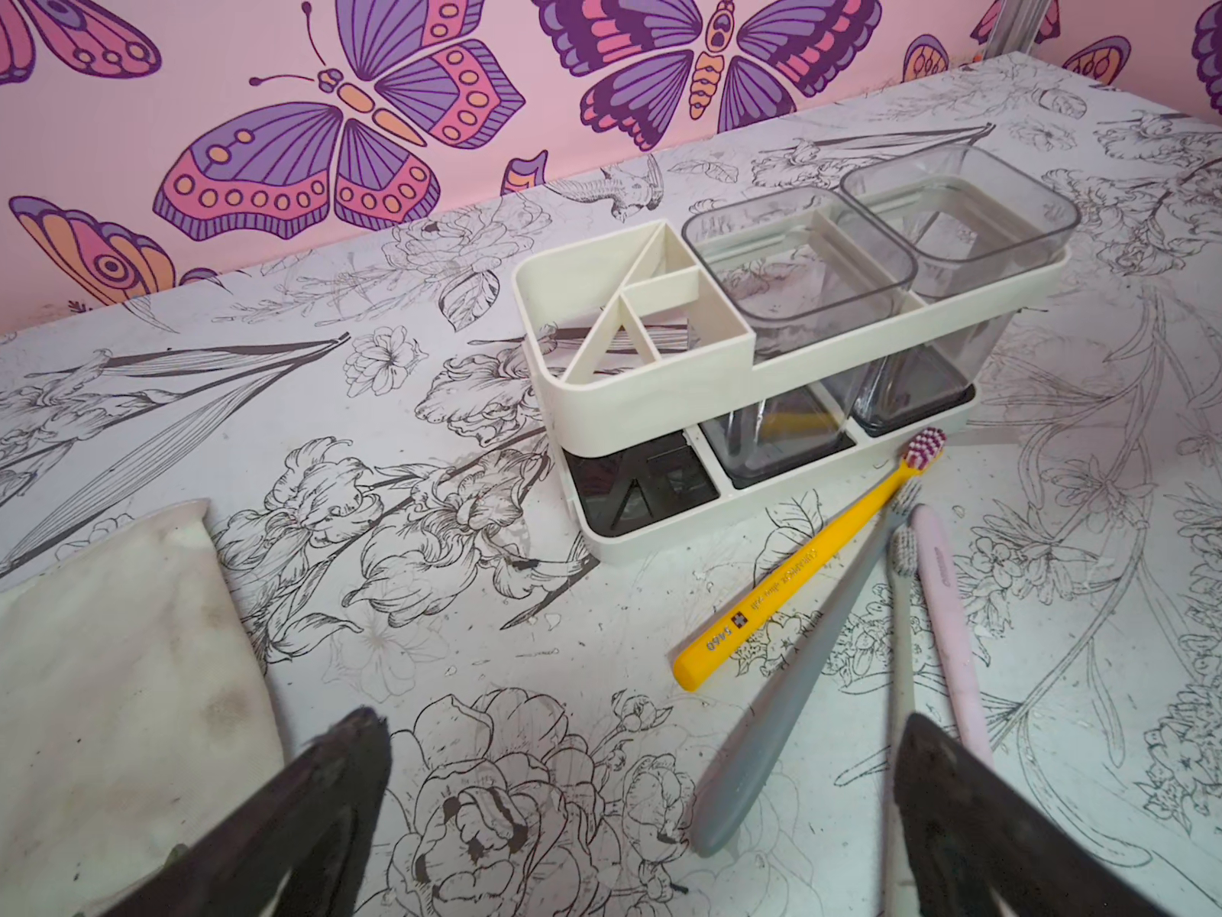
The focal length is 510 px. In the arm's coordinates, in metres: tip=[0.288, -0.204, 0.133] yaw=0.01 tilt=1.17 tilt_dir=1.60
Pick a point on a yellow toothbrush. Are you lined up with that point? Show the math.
Yellow toothbrush: at (719, 641)
Going straight down, the gripper lands at: (656, 827)
Gap right in the image: about 0.029 m
Gap up in the image: about 0.060 m
Image right, in the arm's axes = (cos(yaw), sin(yaw)) = (cos(0.01), sin(0.01)) = (1.000, 0.010)
Image up, in the arm's axes = (-sin(yaw), cos(yaw)) = (-0.010, 1.000)
Move = gap right * image right + gap up * image up = 0.029 * (1.000, 0.010) + 0.060 * (-0.010, 1.000) = (0.028, 0.060) m
New position = tip + move = (0.288, -0.204) + (0.028, 0.060) = (0.316, -0.144) m
Length of the move = sqrt(0.028^2 + 0.060^2) = 0.066 m
Lined up (within 0.02 m)? 0.066 >= 0.02, so no
